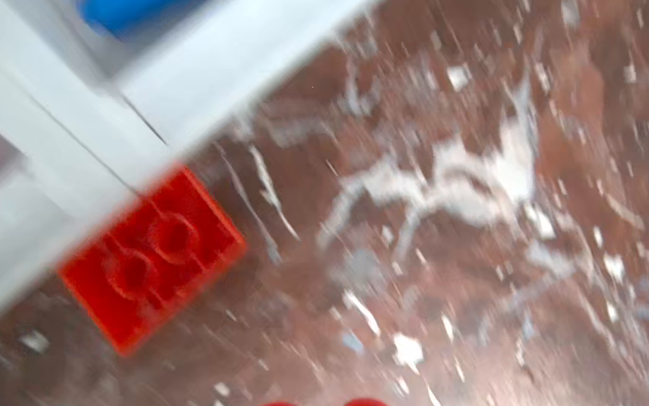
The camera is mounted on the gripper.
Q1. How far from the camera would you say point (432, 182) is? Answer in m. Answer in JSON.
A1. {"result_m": 0.187}

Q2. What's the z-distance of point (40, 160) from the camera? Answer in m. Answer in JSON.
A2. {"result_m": 0.128}

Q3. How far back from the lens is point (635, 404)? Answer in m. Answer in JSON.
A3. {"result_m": 0.189}

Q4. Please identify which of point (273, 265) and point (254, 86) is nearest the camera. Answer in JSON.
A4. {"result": "point (254, 86)"}

